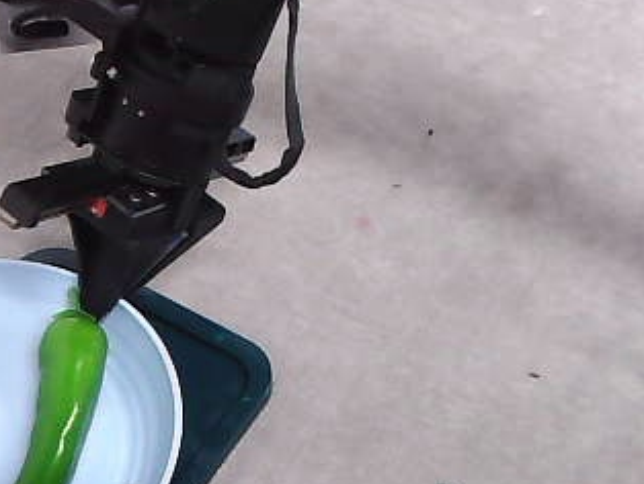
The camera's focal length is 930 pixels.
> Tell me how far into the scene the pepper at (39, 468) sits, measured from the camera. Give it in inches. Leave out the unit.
15.6
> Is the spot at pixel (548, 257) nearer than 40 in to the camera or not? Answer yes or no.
Yes
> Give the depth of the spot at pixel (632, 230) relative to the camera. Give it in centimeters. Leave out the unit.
53.8
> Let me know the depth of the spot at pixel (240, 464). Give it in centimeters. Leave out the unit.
43.1
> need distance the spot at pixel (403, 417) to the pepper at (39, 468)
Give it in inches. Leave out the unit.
6.8
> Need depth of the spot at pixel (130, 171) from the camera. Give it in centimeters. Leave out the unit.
38.7
